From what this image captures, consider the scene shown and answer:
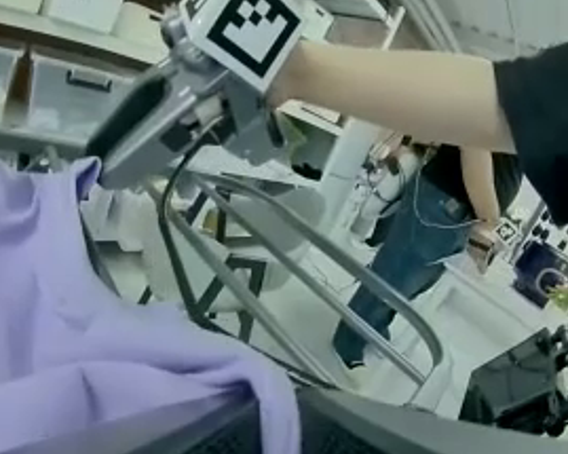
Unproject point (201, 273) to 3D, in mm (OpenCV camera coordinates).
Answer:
(-274, 154, 1031)

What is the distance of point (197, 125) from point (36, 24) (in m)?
1.136

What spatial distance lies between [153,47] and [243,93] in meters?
1.255

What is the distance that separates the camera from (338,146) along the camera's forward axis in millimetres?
2354

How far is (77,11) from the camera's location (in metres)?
0.855

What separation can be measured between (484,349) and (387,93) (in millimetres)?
1283

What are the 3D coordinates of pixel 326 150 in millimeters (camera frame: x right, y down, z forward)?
(321, -580, 2376)

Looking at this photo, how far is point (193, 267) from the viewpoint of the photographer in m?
1.039

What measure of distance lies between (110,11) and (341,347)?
1772 mm

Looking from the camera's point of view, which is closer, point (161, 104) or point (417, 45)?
point (161, 104)

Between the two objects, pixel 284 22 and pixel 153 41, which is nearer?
pixel 284 22

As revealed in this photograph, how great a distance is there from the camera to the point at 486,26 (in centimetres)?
301.1

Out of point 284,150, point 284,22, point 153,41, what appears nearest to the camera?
point 284,22

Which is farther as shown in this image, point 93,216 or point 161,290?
point 93,216

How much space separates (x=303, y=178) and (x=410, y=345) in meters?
1.452

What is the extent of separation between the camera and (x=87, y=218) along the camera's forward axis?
1294 mm

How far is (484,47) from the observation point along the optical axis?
128.11 inches

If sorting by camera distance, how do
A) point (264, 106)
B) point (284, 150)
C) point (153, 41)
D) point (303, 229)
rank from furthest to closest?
point (153, 41)
point (303, 229)
point (284, 150)
point (264, 106)

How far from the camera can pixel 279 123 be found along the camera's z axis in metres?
0.292

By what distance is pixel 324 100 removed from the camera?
0.898ft

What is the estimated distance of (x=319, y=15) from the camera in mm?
1627

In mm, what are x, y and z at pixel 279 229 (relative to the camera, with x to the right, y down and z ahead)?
(-15, 7, 1083)

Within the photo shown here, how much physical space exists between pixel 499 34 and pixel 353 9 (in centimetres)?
242.2
